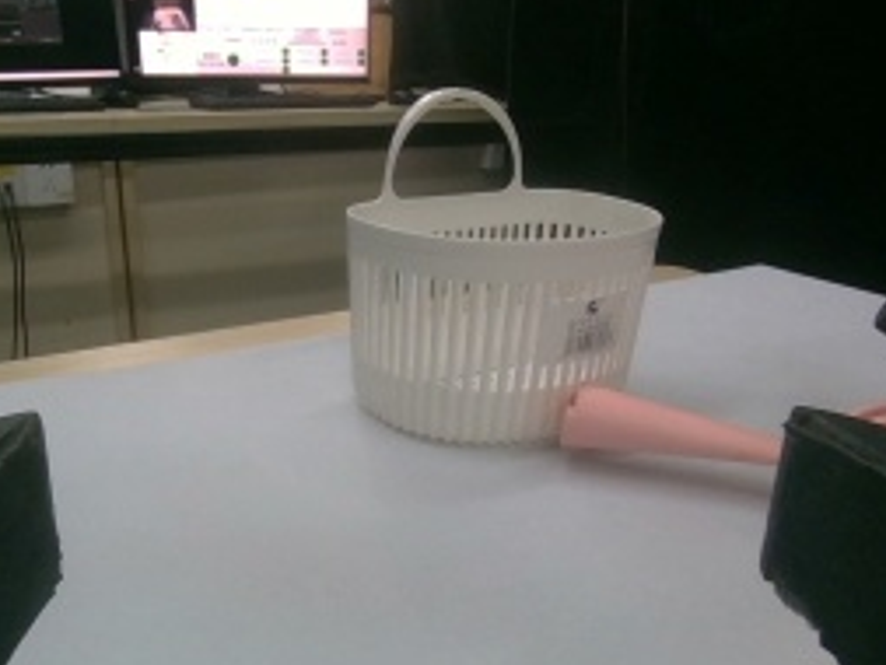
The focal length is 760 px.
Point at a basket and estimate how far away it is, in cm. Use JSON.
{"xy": [499, 323], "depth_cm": 33.2}
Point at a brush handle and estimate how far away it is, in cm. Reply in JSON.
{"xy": [677, 435], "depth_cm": 32.1}
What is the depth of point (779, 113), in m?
1.18
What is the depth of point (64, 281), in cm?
146.3
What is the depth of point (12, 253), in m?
1.39
